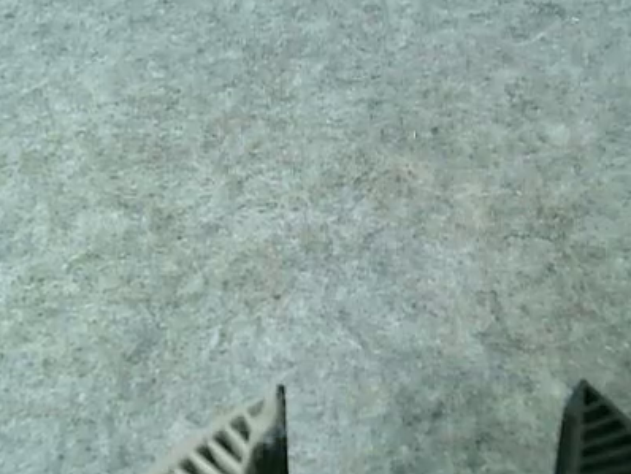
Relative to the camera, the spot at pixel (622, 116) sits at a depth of 22.9 cm.
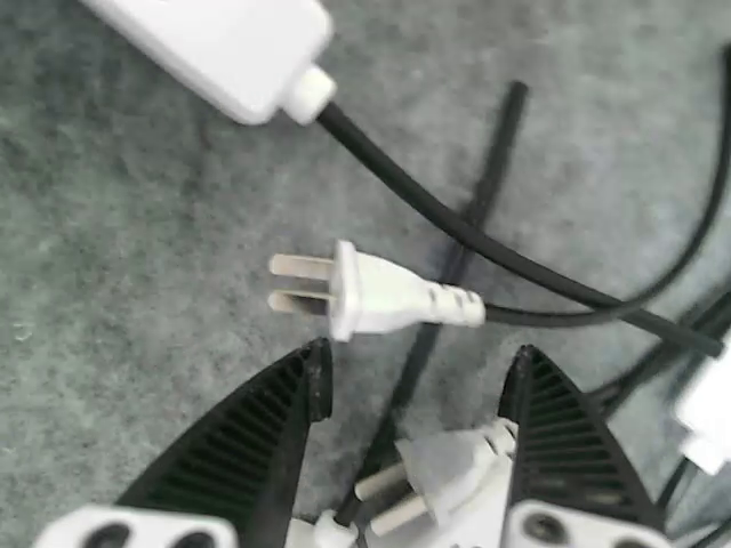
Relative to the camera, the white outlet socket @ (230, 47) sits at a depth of 9.6 cm.
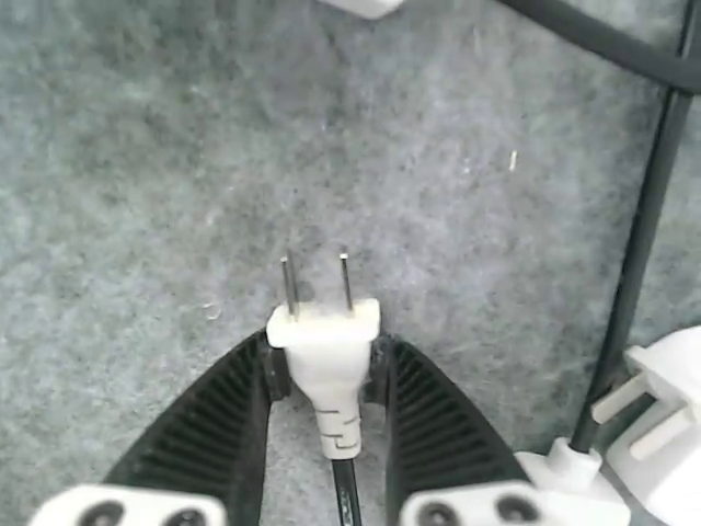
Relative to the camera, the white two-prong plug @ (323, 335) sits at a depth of 10.6 cm.
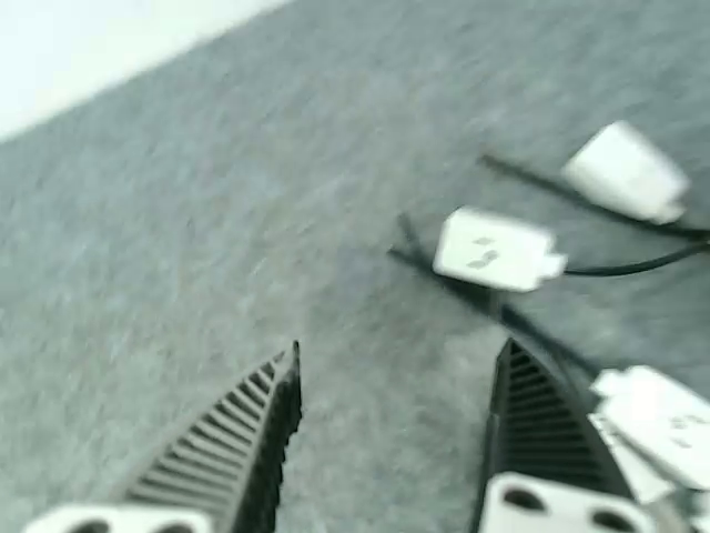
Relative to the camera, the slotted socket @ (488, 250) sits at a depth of 24.2 cm.
